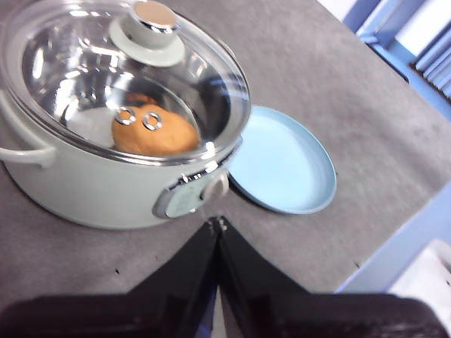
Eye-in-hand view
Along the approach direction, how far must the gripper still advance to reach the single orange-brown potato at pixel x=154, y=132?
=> The single orange-brown potato at pixel x=154, y=132: 21.5 centimetres.
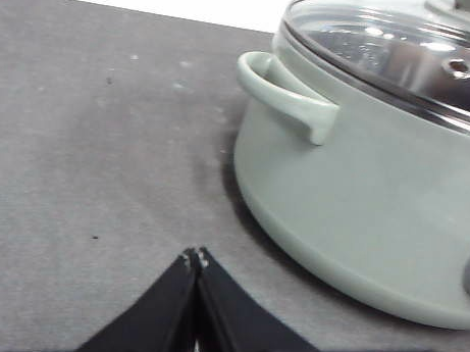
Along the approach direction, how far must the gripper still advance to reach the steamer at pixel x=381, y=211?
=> The steamer at pixel x=381, y=211: 10.4 centimetres.
